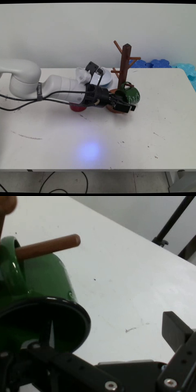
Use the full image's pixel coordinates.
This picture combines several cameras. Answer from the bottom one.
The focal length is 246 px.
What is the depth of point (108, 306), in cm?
39.0
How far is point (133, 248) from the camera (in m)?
0.52
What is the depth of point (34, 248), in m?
0.18
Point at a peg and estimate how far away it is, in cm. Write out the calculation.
Location: (49, 245)
Edges: (16, 254), (80, 239)
Size in pixels = √((80 − 16)² + (254 − 239)²) = 66 px
Physical size ≈ 4.7 cm
Depth = focal length × physical size ÷ size in pixels = 246 × 4.7 ÷ 66 = 17.5 cm
